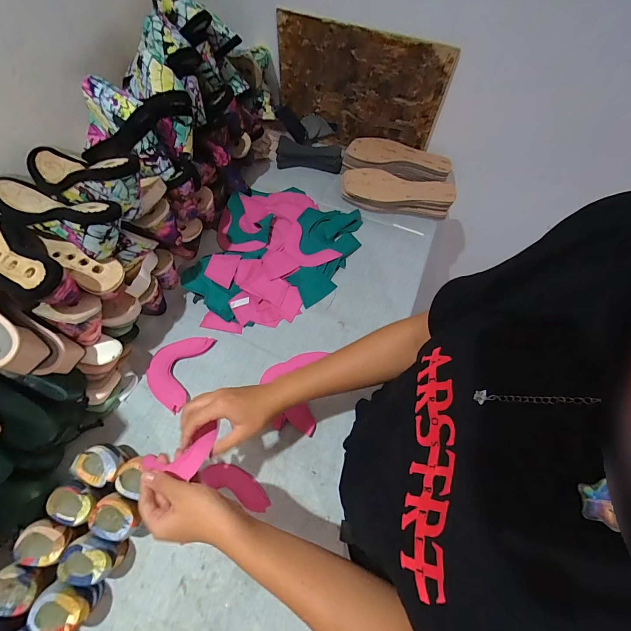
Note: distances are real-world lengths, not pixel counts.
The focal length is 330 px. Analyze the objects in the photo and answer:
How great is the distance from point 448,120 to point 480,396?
68.6 cm

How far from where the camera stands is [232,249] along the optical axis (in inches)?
28.07

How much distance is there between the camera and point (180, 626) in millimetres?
443

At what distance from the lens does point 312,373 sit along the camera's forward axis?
1.402 feet

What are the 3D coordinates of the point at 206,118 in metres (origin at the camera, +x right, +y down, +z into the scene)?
(-0.205, -0.370, 0.623)

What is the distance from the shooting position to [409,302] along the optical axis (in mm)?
657

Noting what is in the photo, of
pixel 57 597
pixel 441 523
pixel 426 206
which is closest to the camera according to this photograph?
pixel 441 523

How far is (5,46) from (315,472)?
2.648 ft

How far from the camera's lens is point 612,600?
0.133 m

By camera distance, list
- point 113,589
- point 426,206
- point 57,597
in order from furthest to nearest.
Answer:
1. point 426,206
2. point 113,589
3. point 57,597

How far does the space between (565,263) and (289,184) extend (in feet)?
2.270

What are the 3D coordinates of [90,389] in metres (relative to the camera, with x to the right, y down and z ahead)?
(-0.367, 0.120, 0.541)

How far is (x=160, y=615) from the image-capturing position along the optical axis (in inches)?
17.64

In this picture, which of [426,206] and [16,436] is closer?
[16,436]

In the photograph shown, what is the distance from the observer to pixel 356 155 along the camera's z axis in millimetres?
764

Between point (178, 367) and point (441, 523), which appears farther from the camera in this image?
point (178, 367)

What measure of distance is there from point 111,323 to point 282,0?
0.625 m

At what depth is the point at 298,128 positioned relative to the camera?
0.811 metres

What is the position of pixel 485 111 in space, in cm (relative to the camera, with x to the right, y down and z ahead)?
(34.3, -41.3, 67.1)

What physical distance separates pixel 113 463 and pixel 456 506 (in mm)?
481

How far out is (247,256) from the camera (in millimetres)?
700

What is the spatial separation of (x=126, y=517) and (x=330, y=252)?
0.553m
